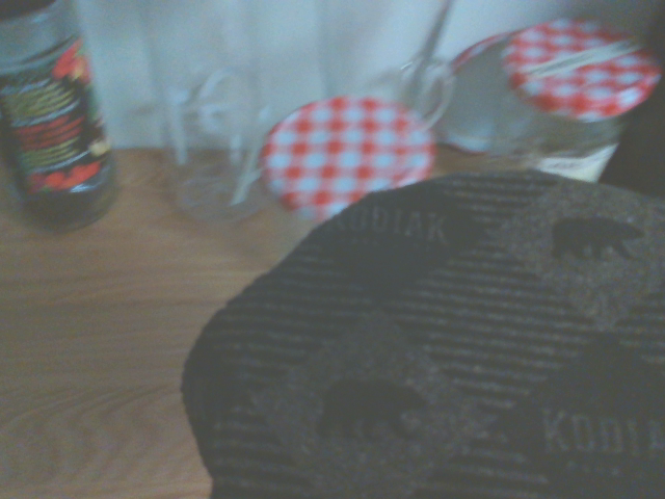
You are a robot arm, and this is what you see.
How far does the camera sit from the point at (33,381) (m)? 0.296 meters
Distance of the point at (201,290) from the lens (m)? 0.330 meters
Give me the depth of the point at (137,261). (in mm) 342 millimeters
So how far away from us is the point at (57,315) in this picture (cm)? 32.0 centimeters
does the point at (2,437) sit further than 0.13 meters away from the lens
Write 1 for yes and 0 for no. 1
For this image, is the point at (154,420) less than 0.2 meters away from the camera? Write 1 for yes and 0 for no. 0
